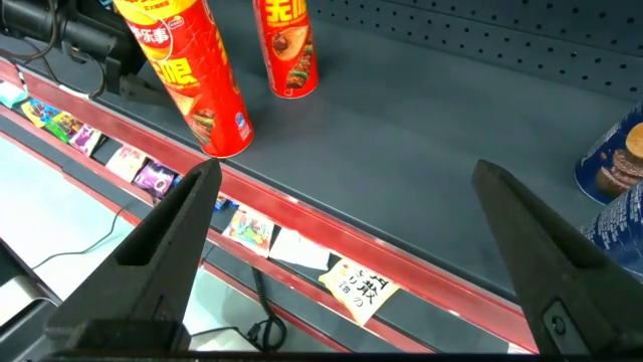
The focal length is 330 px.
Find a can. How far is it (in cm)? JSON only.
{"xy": [173, 26], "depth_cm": 25.2}
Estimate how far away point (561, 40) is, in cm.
37.9
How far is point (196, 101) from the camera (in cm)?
31.3
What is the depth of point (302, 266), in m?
0.725
